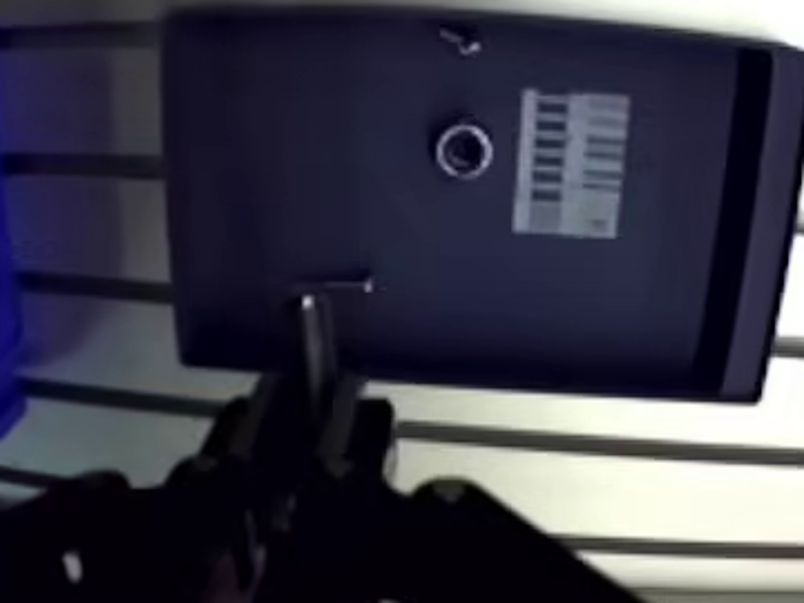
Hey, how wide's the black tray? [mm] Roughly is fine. approx. 129 millimeters
